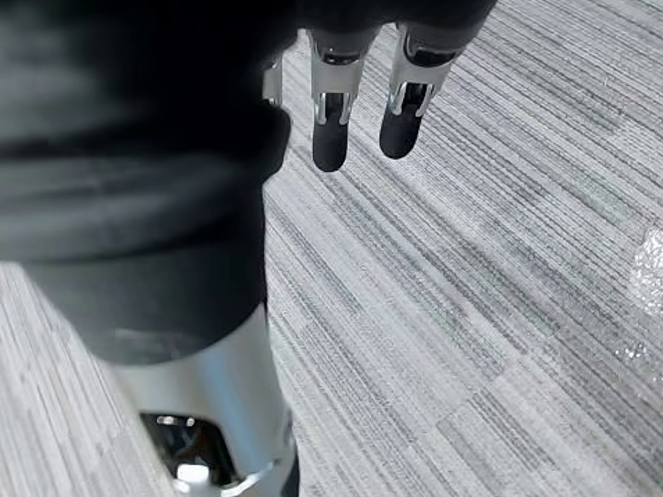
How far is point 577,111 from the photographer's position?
53.1 centimetres

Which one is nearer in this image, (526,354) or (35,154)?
(35,154)

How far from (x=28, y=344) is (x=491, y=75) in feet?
5.002

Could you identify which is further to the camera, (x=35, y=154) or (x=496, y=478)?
(x=496, y=478)

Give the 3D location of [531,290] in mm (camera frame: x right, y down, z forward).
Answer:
(243, 51, 535)

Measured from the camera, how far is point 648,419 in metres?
0.471

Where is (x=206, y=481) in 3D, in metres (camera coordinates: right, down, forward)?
(-0.027, 0.050, 0.091)

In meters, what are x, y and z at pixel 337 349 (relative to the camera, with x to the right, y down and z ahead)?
(0.007, 0.157, 0.665)

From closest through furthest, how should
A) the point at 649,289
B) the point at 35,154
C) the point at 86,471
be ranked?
the point at 35,154
the point at 649,289
the point at 86,471

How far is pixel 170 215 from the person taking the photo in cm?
6.0

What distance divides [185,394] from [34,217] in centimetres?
4.2

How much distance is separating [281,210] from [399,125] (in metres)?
0.592

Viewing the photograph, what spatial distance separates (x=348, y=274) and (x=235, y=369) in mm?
582

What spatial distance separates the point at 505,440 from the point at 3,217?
0.588 meters

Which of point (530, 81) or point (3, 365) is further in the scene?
point (3, 365)

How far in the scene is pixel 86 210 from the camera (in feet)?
0.189

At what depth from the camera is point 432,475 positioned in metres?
0.575

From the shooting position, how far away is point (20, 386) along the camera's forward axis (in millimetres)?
1356

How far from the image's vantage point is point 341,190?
0.687 meters

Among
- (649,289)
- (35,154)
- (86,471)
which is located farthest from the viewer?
(86,471)

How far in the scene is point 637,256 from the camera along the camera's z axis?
1.603ft

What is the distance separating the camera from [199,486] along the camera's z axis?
0.093 m
